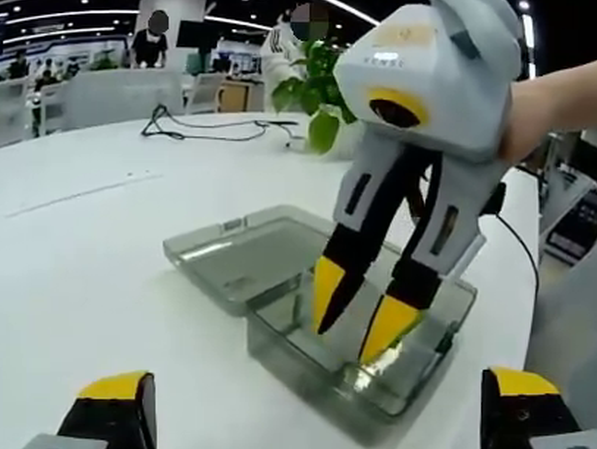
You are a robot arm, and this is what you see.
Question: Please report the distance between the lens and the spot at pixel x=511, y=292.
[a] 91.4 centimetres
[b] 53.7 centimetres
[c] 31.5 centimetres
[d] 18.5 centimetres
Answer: c

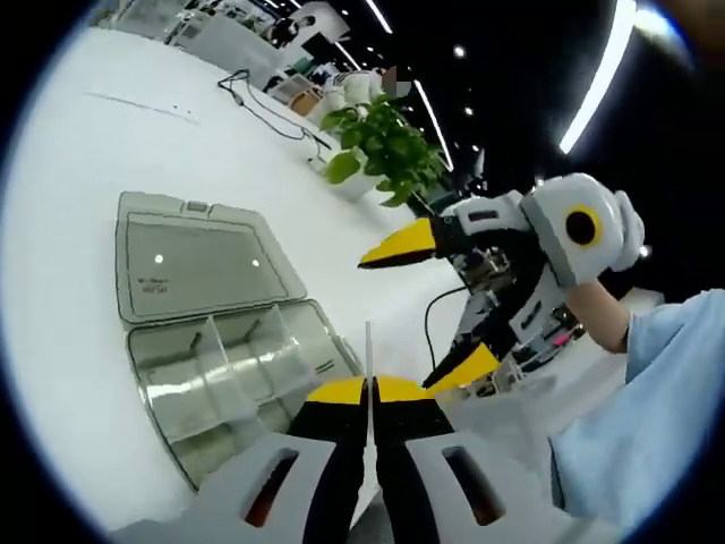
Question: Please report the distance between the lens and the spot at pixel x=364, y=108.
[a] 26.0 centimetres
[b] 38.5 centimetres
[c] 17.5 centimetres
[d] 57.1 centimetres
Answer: d

